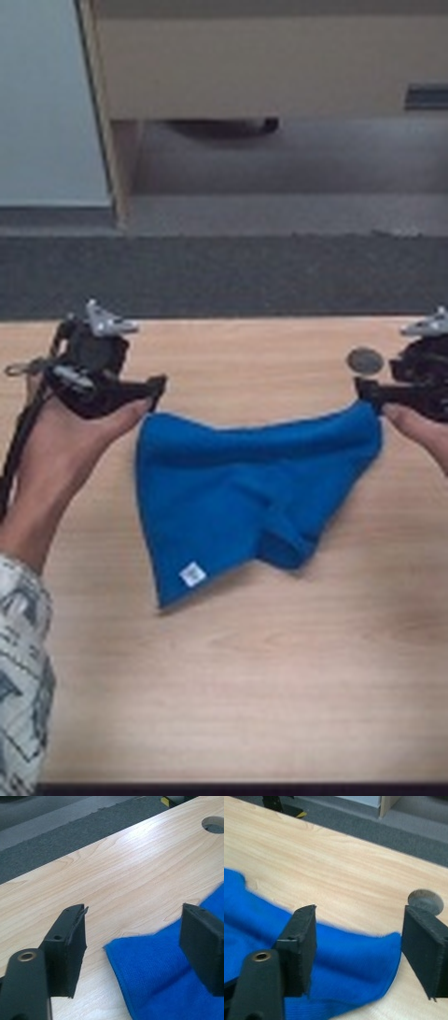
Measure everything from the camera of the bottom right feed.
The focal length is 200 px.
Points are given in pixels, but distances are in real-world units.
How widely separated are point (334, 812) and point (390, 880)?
1372 mm

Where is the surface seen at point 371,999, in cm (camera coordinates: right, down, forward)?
(3.8, 9.7, 21.3)

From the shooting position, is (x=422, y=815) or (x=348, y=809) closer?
(x=422, y=815)

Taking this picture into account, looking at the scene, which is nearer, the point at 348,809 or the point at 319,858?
the point at 319,858

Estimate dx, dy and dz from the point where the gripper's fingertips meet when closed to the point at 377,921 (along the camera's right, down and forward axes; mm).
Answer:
(44, 12, 160)

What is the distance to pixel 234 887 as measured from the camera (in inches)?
11.17

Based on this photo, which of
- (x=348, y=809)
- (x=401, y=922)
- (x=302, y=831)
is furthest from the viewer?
(x=348, y=809)

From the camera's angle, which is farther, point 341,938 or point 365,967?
point 341,938

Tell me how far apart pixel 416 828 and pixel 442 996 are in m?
1.47

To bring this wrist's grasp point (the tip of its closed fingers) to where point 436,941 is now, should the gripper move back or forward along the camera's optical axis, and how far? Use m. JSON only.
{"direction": "back", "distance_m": 0.043}

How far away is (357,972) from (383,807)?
4.682ft

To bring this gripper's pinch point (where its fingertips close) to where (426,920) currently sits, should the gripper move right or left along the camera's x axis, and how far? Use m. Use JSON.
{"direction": "right", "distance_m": 0.025}

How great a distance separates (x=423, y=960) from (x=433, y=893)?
0.805 feet

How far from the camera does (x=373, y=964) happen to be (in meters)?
0.22

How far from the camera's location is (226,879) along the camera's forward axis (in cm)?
29.1

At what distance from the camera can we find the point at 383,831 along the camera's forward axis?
1337 millimetres

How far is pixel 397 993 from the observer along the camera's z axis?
0.22 meters

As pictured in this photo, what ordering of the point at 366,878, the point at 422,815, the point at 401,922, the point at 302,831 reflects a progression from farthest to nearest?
the point at 422,815 → the point at 302,831 → the point at 366,878 → the point at 401,922

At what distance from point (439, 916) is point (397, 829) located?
1.23 m

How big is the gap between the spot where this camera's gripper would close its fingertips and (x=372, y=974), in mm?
130

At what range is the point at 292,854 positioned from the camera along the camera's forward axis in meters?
0.36

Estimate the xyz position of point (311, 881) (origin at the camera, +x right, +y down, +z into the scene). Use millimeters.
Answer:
(-39, -42, 323)

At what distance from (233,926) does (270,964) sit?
0.24m

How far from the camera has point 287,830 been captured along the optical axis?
40.9cm

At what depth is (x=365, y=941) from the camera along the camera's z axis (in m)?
0.23

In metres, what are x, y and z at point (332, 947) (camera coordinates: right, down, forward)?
(-0.003, 0.045, 0.232)

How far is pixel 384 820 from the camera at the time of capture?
1407mm
